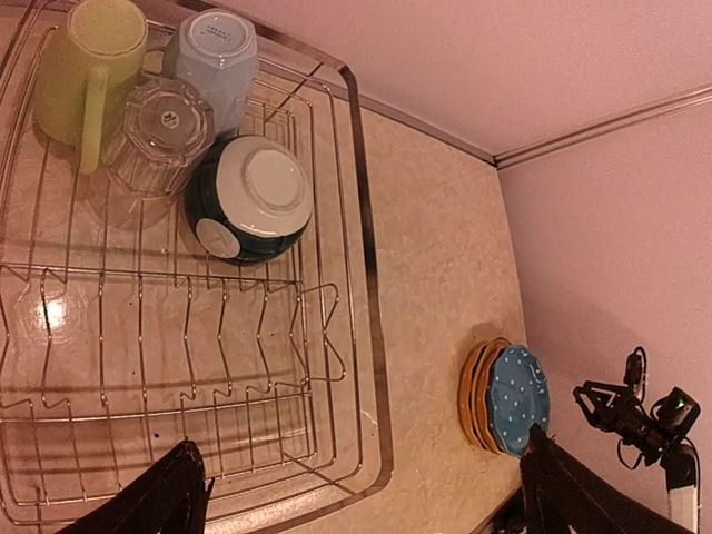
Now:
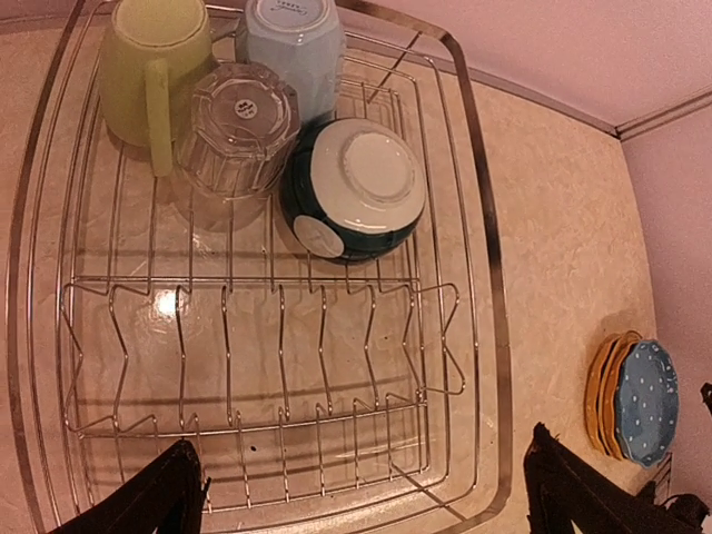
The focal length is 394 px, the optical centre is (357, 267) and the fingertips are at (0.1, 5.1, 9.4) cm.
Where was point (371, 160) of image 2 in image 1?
[268, 173]
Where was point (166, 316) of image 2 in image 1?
[77, 307]
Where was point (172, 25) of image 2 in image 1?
[119, 35]
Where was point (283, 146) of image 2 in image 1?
[198, 155]
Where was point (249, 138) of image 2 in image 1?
[170, 145]
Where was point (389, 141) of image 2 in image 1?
[285, 158]
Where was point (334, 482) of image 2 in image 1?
[231, 467]
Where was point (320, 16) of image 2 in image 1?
[242, 44]
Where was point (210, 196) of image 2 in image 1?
[128, 195]
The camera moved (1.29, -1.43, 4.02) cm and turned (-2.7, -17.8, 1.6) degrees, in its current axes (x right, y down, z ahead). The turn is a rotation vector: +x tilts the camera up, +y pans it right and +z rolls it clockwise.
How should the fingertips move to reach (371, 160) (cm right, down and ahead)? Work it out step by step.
Same point in image 1: (268, 173)
Lens distortion: too large to triangulate
Depth ≈ 26.4 cm
Right of the camera ≈ 1.0 cm
Down from the camera ≈ -7.4 cm
From the fingertips = (right, down, depth) − fingertips = (1.0, -7.4, 26.4) − (0.1, 5.1, 9.4) = (0.9, -12.5, 17.0) cm
Between the fingers? no
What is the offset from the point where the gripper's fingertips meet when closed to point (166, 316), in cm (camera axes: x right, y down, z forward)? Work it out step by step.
Same point in image 1: (77, 307)
Lens distortion: too large to triangulate
Depth ≈ 27.0 cm
Right of the camera ≈ -14.3 cm
Down from the camera ≈ 3.6 cm
From the fingertips = (right, down, depth) − fingertips = (-14.3, 3.6, 27.0) − (0.1, 5.1, 9.4) = (-14.4, -1.5, 17.6) cm
Between the fingers? no
